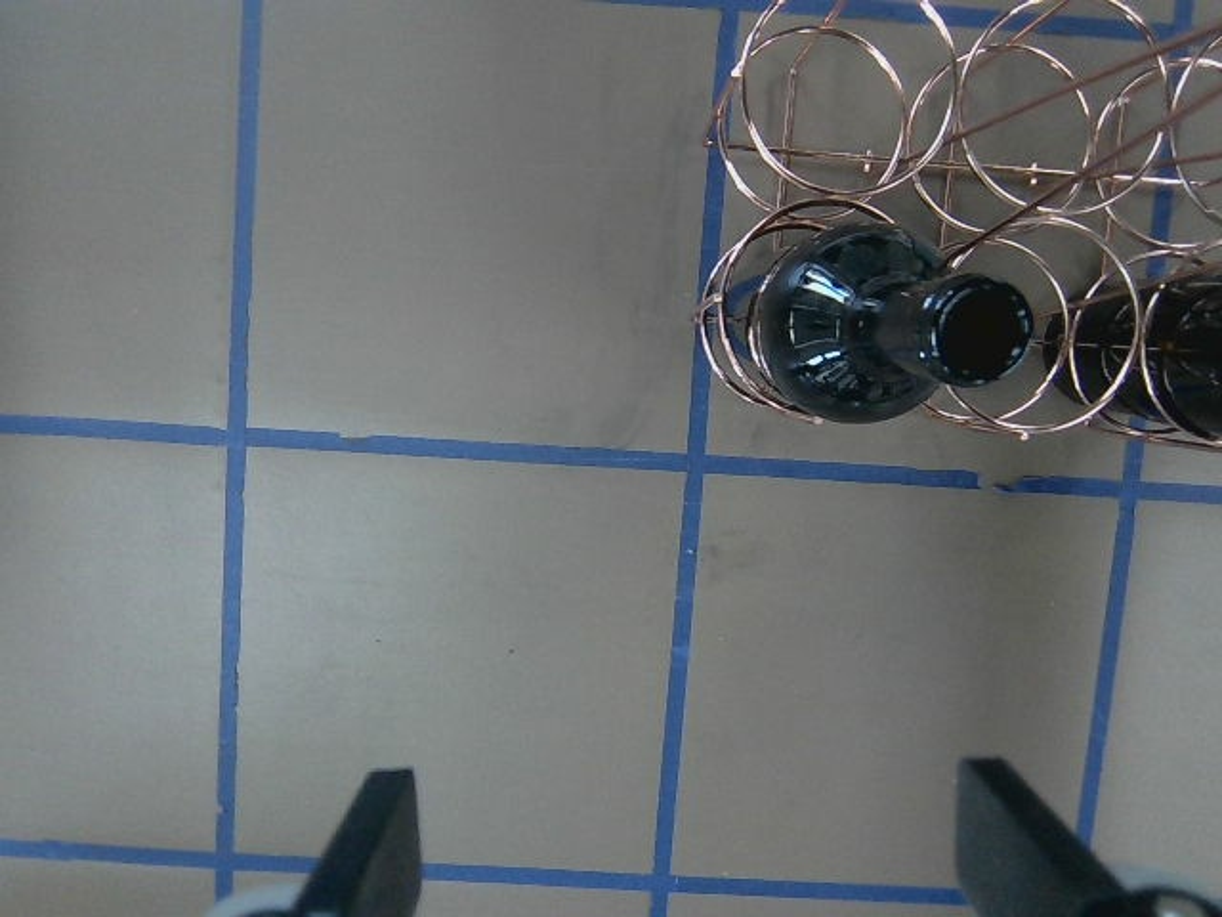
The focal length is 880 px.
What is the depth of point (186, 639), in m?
0.48
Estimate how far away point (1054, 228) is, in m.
0.46
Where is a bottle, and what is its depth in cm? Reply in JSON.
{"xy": [863, 319], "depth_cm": 27.7}
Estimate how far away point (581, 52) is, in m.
0.45
